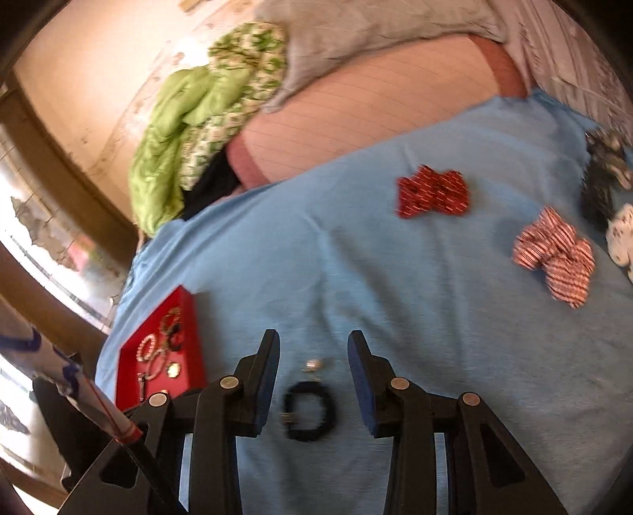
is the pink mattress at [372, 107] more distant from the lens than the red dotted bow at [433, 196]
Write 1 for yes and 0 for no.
1
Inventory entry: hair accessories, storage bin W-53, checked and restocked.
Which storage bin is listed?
Bin W-53
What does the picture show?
A two-fingered gripper is over a blue cloth with hair accessories and a red tray of small jewelry-like items on it.
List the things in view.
A blue cloth, two bows, a black hair tie, a red tray of small items, bunched green cloth, pillows and a black gripper.
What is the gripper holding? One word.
Nothing
